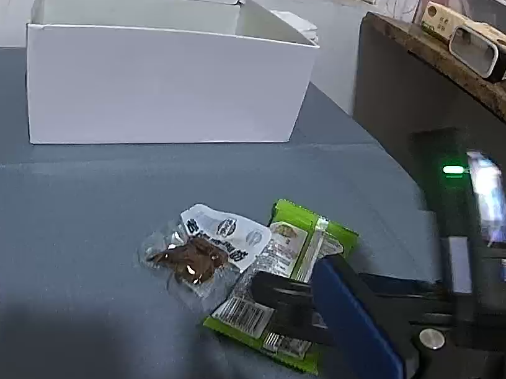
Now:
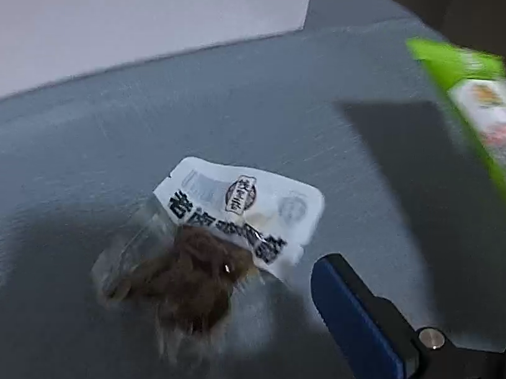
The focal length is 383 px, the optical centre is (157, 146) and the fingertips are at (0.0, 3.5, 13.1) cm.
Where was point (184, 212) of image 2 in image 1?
[194, 230]
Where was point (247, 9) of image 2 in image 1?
[251, 123]
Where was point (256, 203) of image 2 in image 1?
[234, 232]
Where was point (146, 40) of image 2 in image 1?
[182, 130]
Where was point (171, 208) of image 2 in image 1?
[187, 226]
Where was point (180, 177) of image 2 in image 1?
[193, 212]
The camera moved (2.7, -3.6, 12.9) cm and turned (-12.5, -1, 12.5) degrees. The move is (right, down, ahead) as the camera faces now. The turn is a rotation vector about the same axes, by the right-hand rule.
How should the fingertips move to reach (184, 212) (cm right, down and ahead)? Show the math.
Same point in image 1: (194, 230)
Lens distortion: small
Corrected for the turn = (194, 230) rotated by (12.5, 1, -12.5) degrees = (208, 135)
Shift in y = 135 − 212 = -77 px
Pixels from centre = 135 − 146 = -11 px
Depth = (focal length × move down − pixels from centre × move ahead) / shift = (383 × (-3.6) − (-11) × 12.9) / (-77) = (-1378.8 − (-141.9)) / (-77) = -1236.9 / (-77) = 16.1 cm
Right of the camera = (x − centre x) × depth / focal length = (184 − 157) × 16.1 / 383 = 1.1 cm
Down from the camera = (y − centre y) × depth / focal length = (212 − 146) × 16.1 / 383 = 2.8 cm
Offset = (right, down, depth) − fingertips = (1.1, 2.8, 16.1) − (0.0, 3.5, 13.1) = (1.1, -0.7, 3.0) cm
Would closing now pinch that exact spot? no
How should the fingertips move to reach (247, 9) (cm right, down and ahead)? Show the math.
Same point in image 1: (251, 123)
Lens distortion: too large to triangulate
Estimated depth ≈ 24.7 cm
Right of the camera ≈ 6.2 cm
Down from the camera ≈ -9.5 cm
Offset = (right, down, depth) − fingertips = (6.2, -9.5, 24.7) − (0.0, 3.5, 13.1) = (6.2, -13.0, 11.6) cm
Would closing now pinch that exact spot? no
